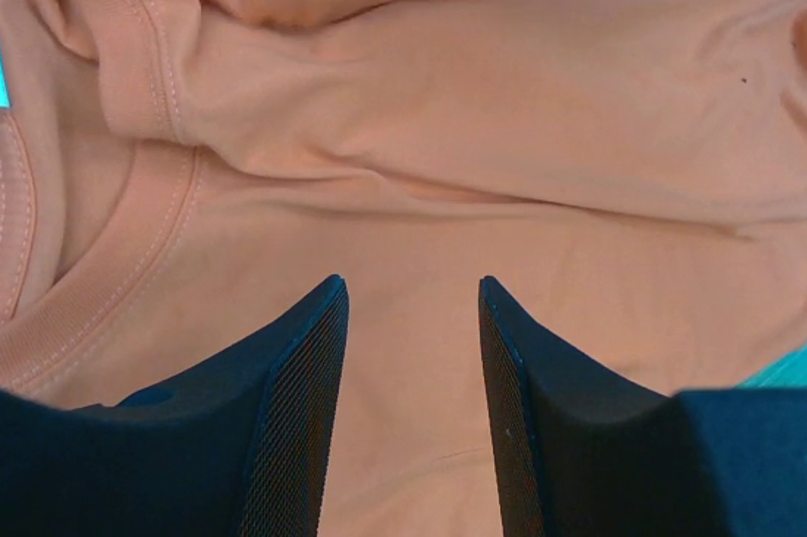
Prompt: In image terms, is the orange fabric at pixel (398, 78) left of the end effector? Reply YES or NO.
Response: YES.

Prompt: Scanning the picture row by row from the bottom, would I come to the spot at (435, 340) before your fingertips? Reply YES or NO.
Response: YES.

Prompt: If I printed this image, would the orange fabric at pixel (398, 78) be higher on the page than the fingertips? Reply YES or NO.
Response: YES.

